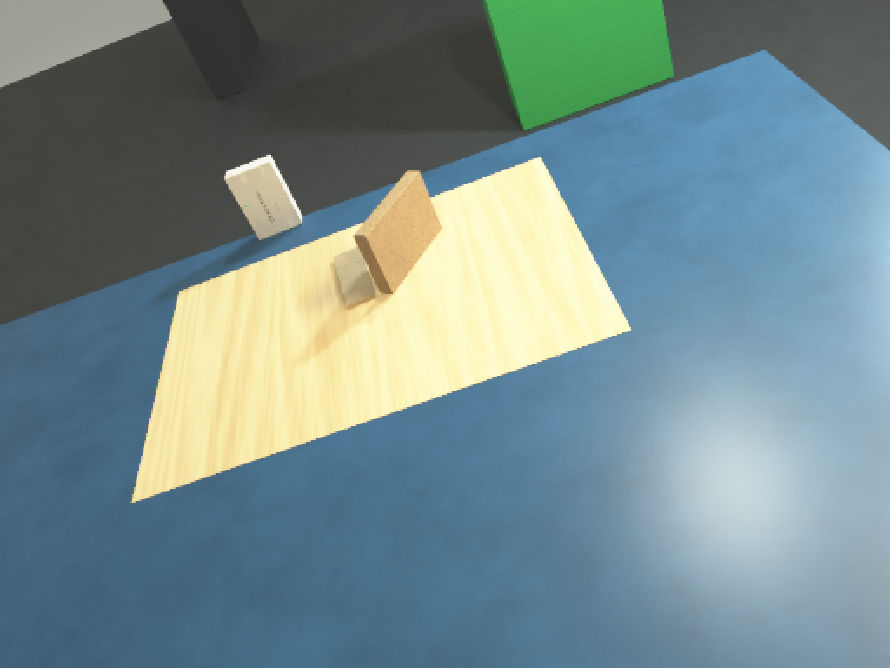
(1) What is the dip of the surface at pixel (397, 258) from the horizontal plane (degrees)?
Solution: 90
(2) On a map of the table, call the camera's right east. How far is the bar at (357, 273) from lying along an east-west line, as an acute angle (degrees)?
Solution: 75
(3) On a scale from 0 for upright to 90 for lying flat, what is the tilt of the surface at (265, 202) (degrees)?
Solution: 0
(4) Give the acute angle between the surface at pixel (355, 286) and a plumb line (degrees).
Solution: 90
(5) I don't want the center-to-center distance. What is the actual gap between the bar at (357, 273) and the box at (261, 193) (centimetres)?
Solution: 11
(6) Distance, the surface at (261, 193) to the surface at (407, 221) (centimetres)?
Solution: 21
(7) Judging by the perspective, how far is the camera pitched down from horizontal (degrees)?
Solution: 38
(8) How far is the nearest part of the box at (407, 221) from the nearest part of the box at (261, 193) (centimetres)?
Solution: 17
